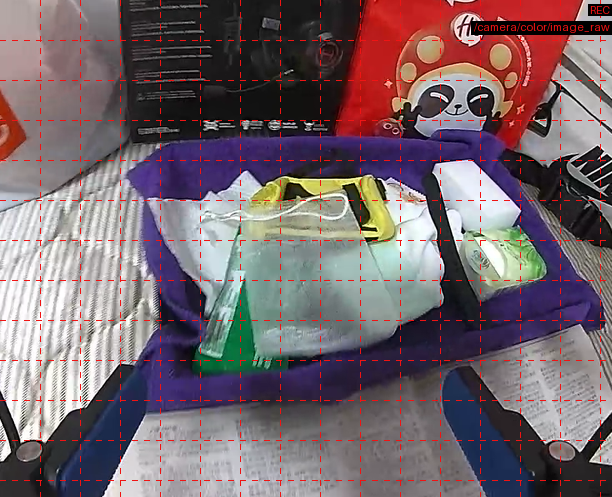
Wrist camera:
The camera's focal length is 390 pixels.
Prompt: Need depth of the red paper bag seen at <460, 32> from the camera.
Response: Around 30.5 cm.

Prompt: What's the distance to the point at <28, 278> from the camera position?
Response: 24.1 cm.

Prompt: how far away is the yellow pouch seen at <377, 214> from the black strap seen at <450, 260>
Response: Around 6.8 cm.

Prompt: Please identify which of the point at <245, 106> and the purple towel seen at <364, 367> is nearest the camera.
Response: Going with the purple towel seen at <364, 367>.

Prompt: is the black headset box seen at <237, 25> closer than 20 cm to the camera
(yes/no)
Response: No

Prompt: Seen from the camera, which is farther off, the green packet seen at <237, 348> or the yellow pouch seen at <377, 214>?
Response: The yellow pouch is further away.

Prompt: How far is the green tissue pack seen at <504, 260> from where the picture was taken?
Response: 27.9 cm, roughly.

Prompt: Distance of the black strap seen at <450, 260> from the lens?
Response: 28.0 cm from the camera.

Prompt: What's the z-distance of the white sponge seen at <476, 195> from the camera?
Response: Close to 32.0 cm.

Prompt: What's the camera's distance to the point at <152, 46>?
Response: Around 27.9 cm.

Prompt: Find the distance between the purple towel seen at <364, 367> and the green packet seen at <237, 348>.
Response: Around 7.5 cm, point to point.

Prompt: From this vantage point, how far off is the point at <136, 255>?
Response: 27.3 cm from the camera.

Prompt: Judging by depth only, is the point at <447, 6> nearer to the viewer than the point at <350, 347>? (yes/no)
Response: No

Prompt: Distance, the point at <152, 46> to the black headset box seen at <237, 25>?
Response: My estimate is 7.4 cm.

